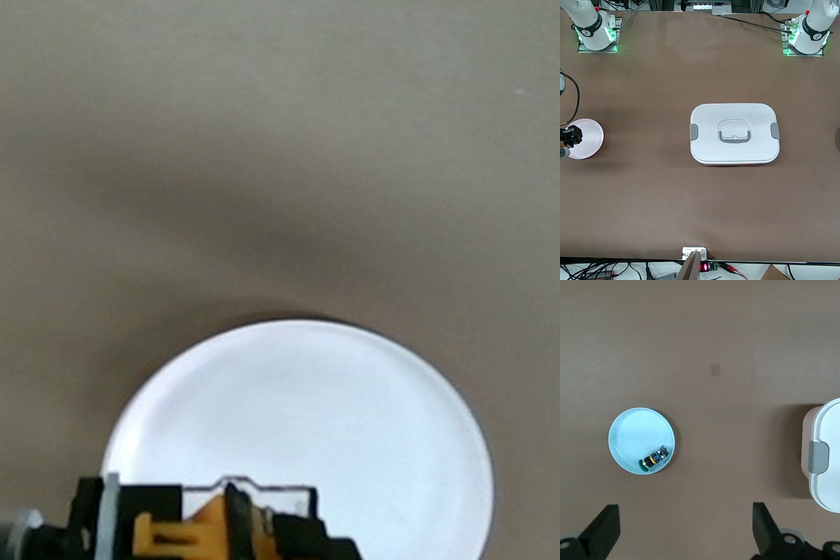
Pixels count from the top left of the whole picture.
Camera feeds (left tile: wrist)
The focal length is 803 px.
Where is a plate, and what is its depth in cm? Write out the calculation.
Pixel: (360, 432)
Opposite edges: (163, 365), (488, 528)
Size in the image = sqrt((488 - 163)^2 + (528 - 365)^2) = 364 px
Actual size: about 17.3 cm
Depth = focal length * actual size / size in the image = 803 * 17.3 / 364 = 38.2 cm
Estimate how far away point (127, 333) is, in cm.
38.7
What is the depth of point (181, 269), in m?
0.377
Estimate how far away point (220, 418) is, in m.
0.392
